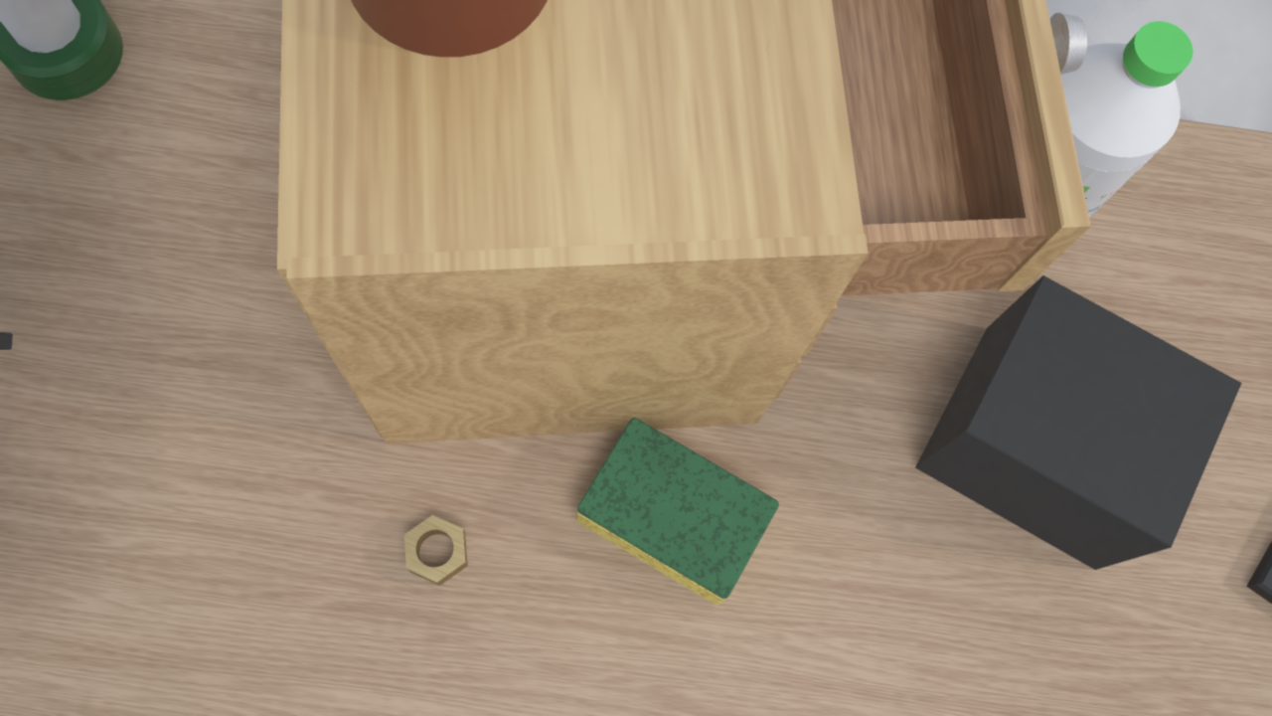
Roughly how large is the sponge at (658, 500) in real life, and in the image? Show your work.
Physical size: about 9.4 cm
Opposite edges: (601, 467), (751, 555)
Apparent size = sqrt((751 - 601)^2 + (555 - 467)^2) = 174 px
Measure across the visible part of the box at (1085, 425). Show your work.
Physical size: about 13.0 cm
Opposite edges: (1028, 531), (1138, 327)
Apparent size = sqrt((1138 - 1028)^2 + (531 - 327)^2) = 232 px
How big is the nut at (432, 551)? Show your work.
Physical size: about 3.6 cm
Opposite edges: (408, 569), (463, 531)
Apparent size = sqrt((463 - 408)^2 + (569 - 531)^2) = 67 px
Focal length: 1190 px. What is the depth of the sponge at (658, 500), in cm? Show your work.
Distance = focal length * physical size / apparent size = 1190 * 9.4 / 174 = 64.3 cm
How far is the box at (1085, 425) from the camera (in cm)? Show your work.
Distance = focal length * physical size / apparent size = 1190 * 13.0 / 232 = 66.7 cm
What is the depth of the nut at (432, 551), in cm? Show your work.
Distance = focal length * physical size / apparent size = 1190 * 3.6 / 67 = 63.9 cm
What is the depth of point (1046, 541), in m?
0.69
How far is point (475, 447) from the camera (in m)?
0.69
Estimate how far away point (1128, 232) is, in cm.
75.2
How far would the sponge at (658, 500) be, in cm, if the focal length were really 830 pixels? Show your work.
Distance = focal length * physical size / apparent size = 830 * 9.4 / 174 = 44.8 cm
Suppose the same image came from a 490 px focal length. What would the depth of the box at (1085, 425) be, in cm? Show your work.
Distance = focal length * physical size / apparent size = 490 * 13.0 / 232 = 27.5 cm
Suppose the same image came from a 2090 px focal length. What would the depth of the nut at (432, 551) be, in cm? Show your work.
Distance = focal length * physical size / apparent size = 2090 * 3.6 / 67 = 112.3 cm
